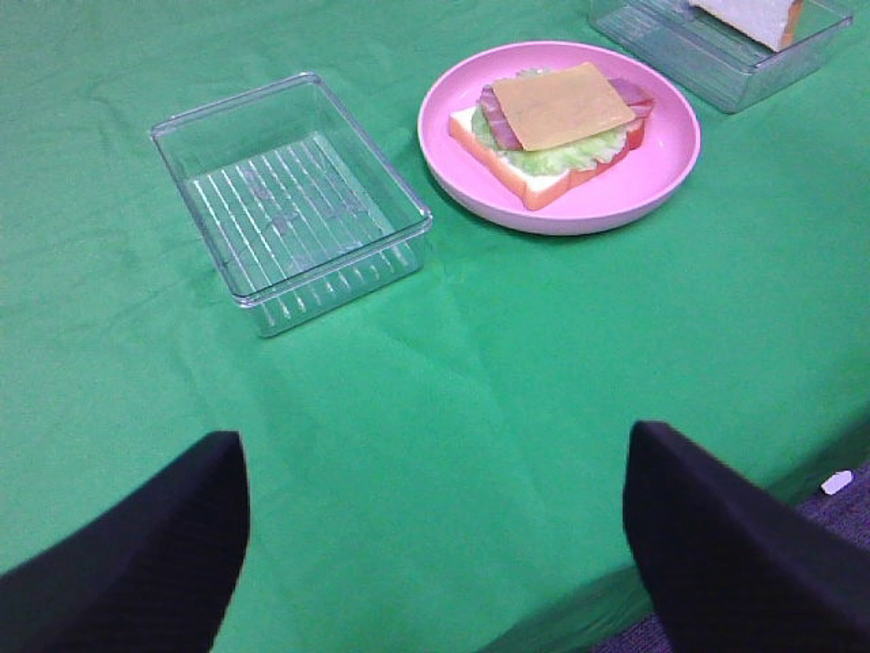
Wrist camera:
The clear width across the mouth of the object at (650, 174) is 8 inches.
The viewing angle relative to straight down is 35°.
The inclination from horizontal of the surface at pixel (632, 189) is 6°.
